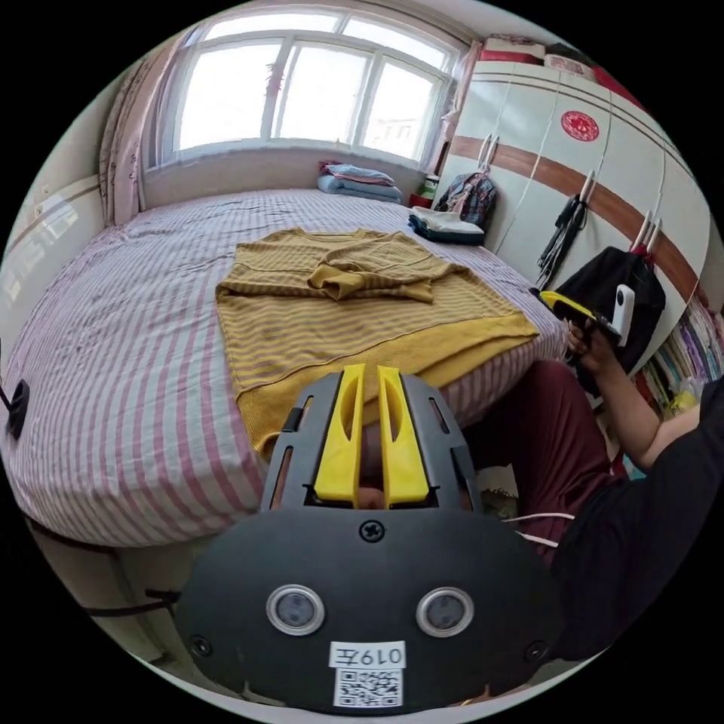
Question: How far back is the spot at x=344, y=240 relative to the spot at x=233, y=438, as seen by the camera?
A) 9.0 centimetres
B) 41.1 centimetres
C) 4.2 centimetres
D) 19.2 centimetres
Answer: B

Question: How far away does the spot at x=213, y=323 sit from the point where this was shot?
A) 60.7 centimetres
B) 31.8 centimetres
C) 16.7 centimetres
D) 116.0 centimetres
Answer: B

Question: Estimate the distance from the camera to the spot at x=495, y=250.
A) 287.1 centimetres
B) 99.5 centimetres
C) 201.6 centimetres
D) 141.6 centimetres
Answer: D

